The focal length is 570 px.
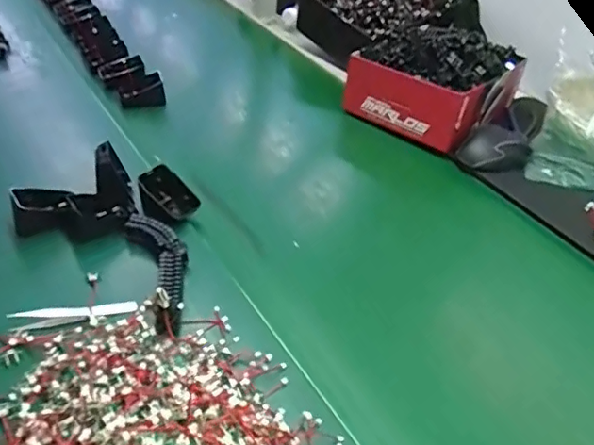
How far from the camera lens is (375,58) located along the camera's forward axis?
33.74 inches

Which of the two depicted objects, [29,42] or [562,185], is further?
[29,42]

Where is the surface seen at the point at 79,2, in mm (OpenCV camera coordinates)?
(-417, -423, 1088)

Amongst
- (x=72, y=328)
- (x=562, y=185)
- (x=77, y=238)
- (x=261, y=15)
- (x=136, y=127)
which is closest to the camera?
(x=72, y=328)

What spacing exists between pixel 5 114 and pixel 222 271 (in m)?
0.405

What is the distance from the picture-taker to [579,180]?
0.797 m

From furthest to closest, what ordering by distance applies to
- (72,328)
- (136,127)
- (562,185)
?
(136,127)
(562,185)
(72,328)

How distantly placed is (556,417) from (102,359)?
77.5cm

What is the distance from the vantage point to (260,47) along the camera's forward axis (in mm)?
1280

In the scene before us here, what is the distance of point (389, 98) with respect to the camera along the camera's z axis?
85.6 centimetres

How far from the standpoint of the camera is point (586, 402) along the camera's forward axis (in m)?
0.913

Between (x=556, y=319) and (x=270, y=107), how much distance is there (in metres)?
0.717

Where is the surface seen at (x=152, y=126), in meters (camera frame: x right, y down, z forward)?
(-0.227, -0.150, 0.887)

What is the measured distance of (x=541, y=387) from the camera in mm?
943

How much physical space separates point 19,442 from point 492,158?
65.6 cm

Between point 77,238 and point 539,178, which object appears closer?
point 77,238

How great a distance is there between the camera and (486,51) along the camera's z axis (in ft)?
2.917

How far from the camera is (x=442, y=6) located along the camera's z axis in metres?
1.064

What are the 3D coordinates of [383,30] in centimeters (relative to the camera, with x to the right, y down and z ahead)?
(15.7, -34.8, 102.9)

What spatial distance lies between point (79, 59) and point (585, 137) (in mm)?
779

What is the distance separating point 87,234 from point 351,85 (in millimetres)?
466

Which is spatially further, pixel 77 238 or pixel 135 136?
pixel 135 136

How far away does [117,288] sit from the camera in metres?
0.582
